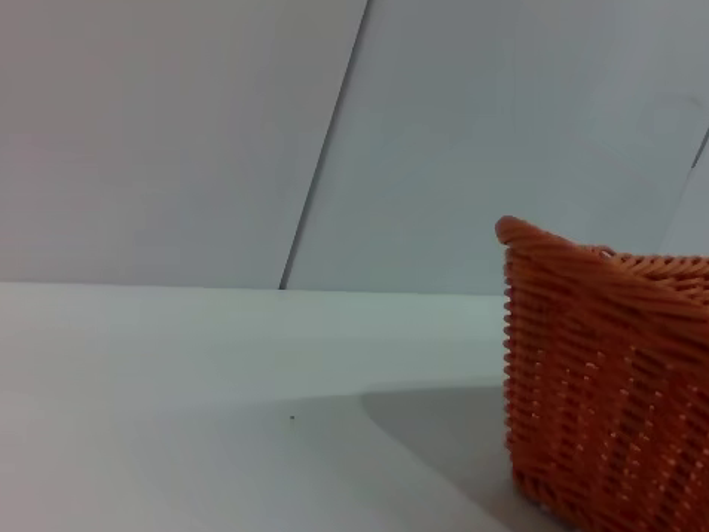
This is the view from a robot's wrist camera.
**Question:** What's the camera depth reading for the spot at pixel (81, 207)?
A: 26.9 cm B: 42.4 cm C: 66.8 cm
**Answer:** B

**Question:** Nearer to camera: the spot at pixel (225, 480), or the spot at pixel (516, 495)?
A: the spot at pixel (516, 495) B: the spot at pixel (225, 480)
**Answer:** B

**Question:** What is the true 3D distance from the spot at pixel (705, 113) to the spot at pixel (225, 480)?
A: 155.4 cm B: 88.5 cm C: 50.4 cm
**Answer:** C

